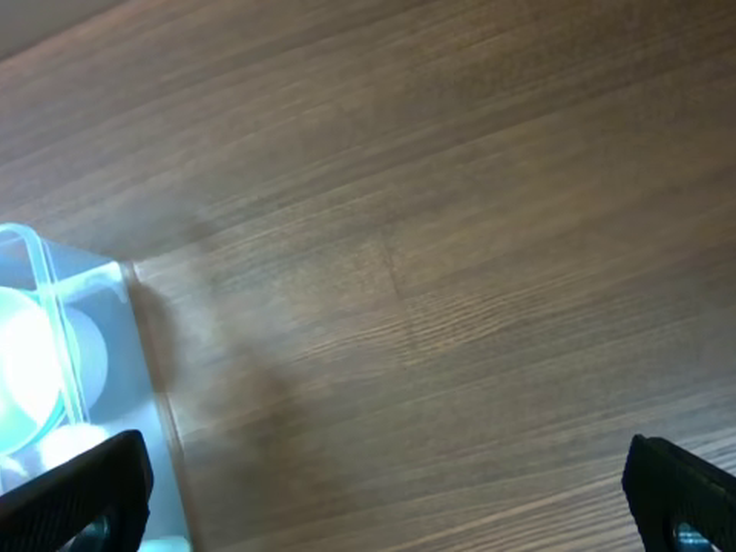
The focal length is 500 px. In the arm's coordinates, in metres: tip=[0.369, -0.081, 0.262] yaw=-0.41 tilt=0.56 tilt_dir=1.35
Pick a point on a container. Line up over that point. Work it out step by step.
Container: at (28, 347)
Where the gripper would land: (445, 364)
Error right in the picture ≈ -0.327 m
Error up in the picture ≈ 0.008 m
Picture right, in the arm's axes = (cos(yaw), sin(yaw)) = (cos(-0.41), sin(-0.41)) = (0.917, -0.399)
Picture up, in the arm's axes = (-sin(yaw), cos(yaw)) = (0.399, 0.917)
Move = error right · picture right + error up · picture up = -0.327 · (0.917, -0.399) + 0.008 · (0.399, 0.917) = (-0.297, 0.138) m
New position = tip + move = (0.369, -0.081) + (-0.297, 0.138) = (0.072, 0.057) m
Length of the move = √((-0.297)² + 0.138²) = 0.327 m
Lined up to begin with (within 0.02 m)? 0.327 ≥ 0.02, so no
